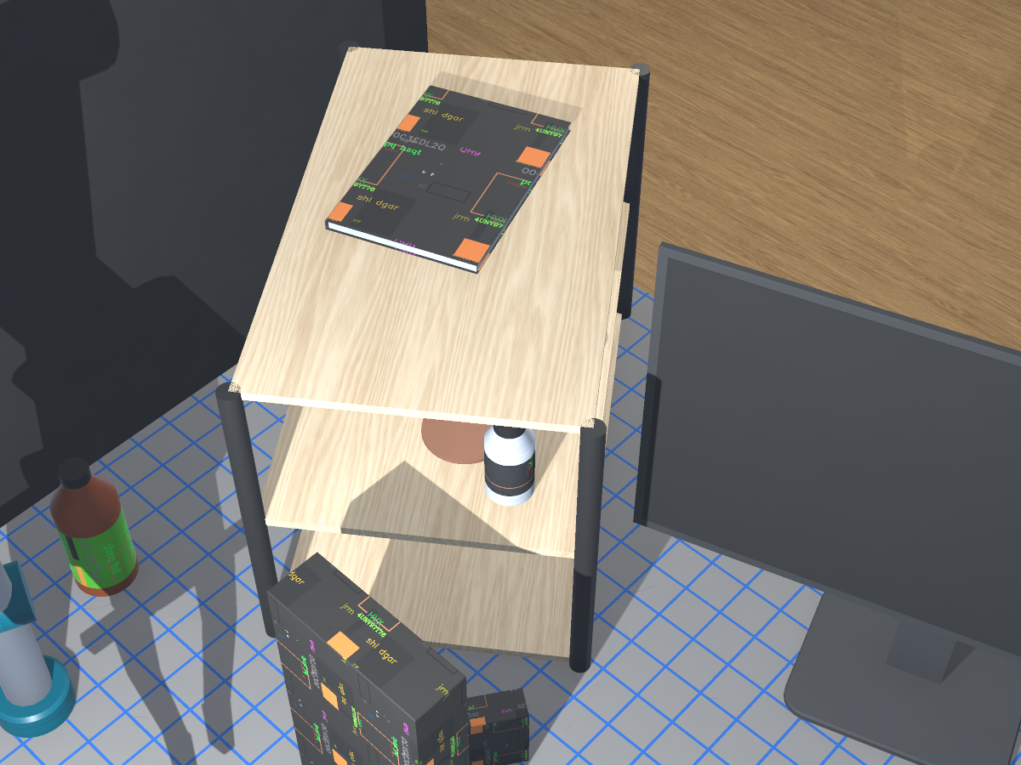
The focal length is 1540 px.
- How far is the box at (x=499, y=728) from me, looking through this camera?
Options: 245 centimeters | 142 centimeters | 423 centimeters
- 142 centimeters
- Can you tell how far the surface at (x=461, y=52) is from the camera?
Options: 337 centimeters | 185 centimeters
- 337 centimeters
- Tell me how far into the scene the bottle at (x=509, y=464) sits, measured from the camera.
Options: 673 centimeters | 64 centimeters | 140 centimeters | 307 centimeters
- 140 centimeters
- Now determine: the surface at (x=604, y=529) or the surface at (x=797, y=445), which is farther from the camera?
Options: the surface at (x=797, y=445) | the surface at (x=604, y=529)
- the surface at (x=604, y=529)
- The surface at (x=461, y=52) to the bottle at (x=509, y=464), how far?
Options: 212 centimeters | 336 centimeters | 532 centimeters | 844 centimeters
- 212 centimeters
